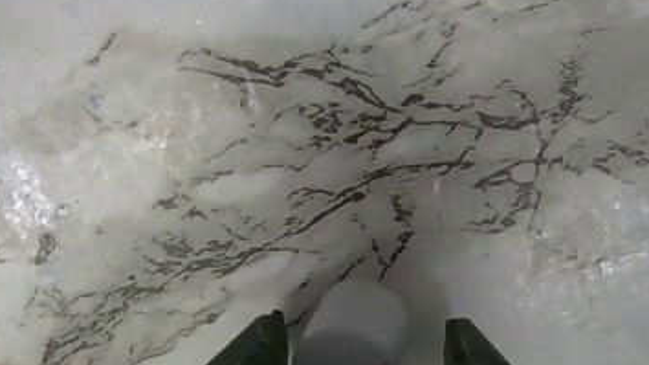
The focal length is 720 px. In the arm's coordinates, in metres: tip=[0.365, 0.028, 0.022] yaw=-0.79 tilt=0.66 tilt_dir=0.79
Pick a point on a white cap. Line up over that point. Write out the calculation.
White cap: at (347, 351)
Where the gripper would land: (364, 338)
Offset right in the image ≈ -0.003 m
Offset up in the image ≈ 0.001 m
Image right, in the arm's axes = (cos(yaw), sin(yaw)) = (cos(-0.79), sin(-0.79)) = (0.704, -0.710)
Image up, in the arm's axes = (-sin(yaw), cos(yaw)) = (0.710, 0.704)
Move = offset right * image right + offset up * image up = -0.003 * (0.704, -0.710) + 0.001 * (0.710, 0.704) = (-0.001, 0.003) m
Target = tip + move = (0.365, 0.028) + (-0.001, 0.003) = (0.364, 0.031) m
Distance to move = sqrt((-0.001)^2 + 0.003^2) = 0.003 m
Lined up already (within 0.02 m)? 0.003 < 0.02, so yes
